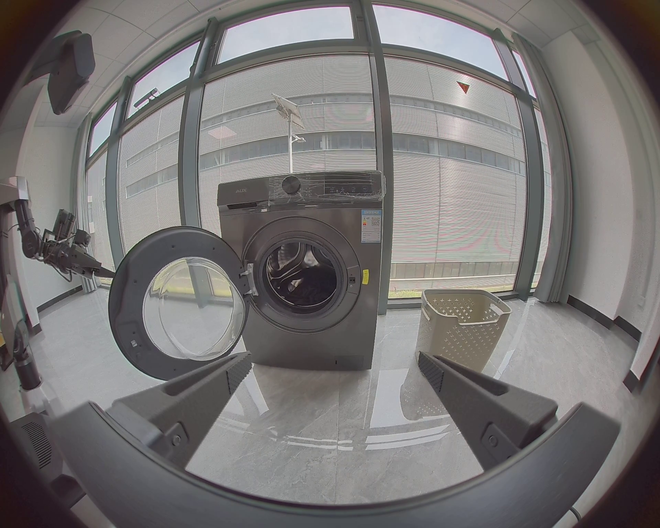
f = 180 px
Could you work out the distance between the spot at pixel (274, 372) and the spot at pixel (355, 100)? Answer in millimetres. about 1722 millimetres
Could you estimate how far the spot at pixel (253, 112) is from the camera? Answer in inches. about 40.2 inches
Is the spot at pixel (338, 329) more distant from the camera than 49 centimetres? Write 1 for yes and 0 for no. 1
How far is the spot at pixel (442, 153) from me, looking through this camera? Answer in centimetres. about 99.1 centimetres
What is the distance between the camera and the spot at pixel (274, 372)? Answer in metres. about 0.743 metres
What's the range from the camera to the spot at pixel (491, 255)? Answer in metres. about 1.188 metres
